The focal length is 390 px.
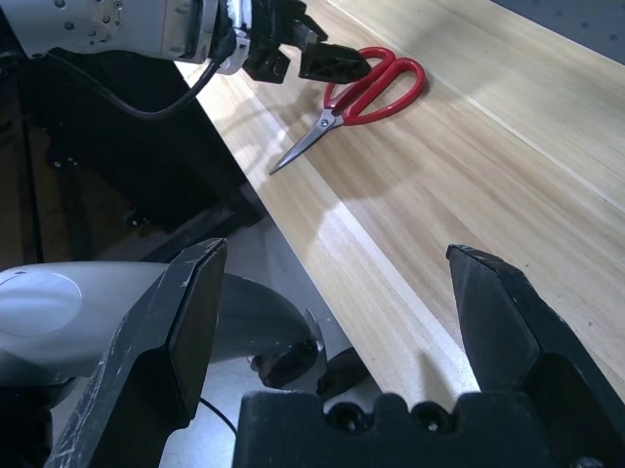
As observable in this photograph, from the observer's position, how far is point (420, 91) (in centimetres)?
34.2

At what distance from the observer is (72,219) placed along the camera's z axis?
129.6 cm

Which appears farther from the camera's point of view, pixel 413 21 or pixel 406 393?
pixel 413 21

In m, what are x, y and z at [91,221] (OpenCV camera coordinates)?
(-0.709, -0.035, 1.266)

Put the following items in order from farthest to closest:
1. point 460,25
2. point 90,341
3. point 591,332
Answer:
1. point 460,25
2. point 90,341
3. point 591,332

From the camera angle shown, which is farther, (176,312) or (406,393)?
(406,393)

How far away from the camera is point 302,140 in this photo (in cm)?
35.3

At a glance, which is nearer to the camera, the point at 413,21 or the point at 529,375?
the point at 529,375

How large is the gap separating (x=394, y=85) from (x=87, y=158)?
73.4 cm

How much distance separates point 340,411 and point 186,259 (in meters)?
0.063

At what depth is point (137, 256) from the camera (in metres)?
1.131

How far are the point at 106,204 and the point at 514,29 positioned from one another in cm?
127.2

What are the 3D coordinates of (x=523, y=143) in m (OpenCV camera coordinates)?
(0.164, -0.067, 0.292)

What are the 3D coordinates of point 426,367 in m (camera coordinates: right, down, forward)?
(0.074, 0.084, 0.239)

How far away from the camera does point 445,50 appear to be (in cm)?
36.2

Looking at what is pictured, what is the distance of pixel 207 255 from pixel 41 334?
0.229 metres

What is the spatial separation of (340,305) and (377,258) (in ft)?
0.142

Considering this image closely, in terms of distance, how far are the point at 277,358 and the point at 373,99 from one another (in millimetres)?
327

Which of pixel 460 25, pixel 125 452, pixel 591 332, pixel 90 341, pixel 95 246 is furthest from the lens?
pixel 95 246

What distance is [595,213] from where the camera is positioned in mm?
253

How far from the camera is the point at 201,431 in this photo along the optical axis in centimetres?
87.6

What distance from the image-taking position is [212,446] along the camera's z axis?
0.854 metres

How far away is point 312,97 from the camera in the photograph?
381mm
